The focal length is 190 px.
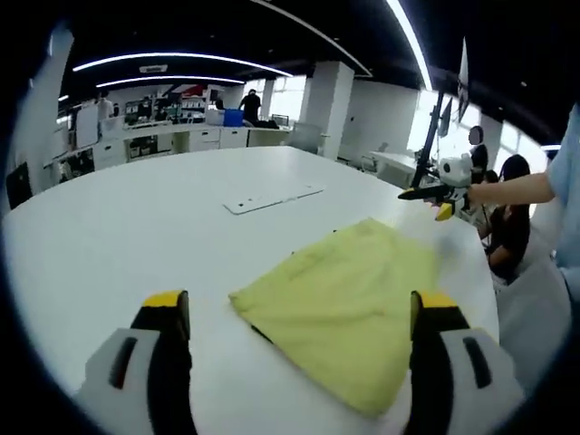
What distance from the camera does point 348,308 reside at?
8.08 inches

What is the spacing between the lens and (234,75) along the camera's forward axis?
4900 mm

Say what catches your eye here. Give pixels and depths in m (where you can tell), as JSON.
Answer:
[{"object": "seated person", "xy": [507, 217]}, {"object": "white table", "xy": [136, 227], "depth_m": 0.257}, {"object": "flat white panel", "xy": [272, 196], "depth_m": 0.465}, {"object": "folded yellow garment", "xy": [349, 308], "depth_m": 0.206}]

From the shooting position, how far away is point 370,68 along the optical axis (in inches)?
132.33

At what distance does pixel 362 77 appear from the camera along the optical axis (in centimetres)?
393.5

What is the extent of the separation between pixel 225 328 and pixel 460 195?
0.501 meters

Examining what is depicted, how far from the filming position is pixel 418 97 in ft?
10.790

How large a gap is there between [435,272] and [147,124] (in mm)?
4740

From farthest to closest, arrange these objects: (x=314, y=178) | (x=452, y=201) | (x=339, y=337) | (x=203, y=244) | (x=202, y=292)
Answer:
(x=314, y=178), (x=452, y=201), (x=203, y=244), (x=202, y=292), (x=339, y=337)

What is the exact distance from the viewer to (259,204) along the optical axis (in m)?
0.415

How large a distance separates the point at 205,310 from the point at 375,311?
20.3cm

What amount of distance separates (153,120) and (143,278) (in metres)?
5.124

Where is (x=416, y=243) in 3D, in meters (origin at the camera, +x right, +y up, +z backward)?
(0.272, -0.070, -0.374)

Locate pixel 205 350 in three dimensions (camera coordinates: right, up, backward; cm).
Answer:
(-9.0, -13.3, -13.2)

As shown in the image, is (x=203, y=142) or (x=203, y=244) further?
(x=203, y=142)

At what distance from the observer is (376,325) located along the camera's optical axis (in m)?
0.183

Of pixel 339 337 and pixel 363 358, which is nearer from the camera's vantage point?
pixel 363 358

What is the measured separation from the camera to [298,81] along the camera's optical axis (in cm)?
453.0
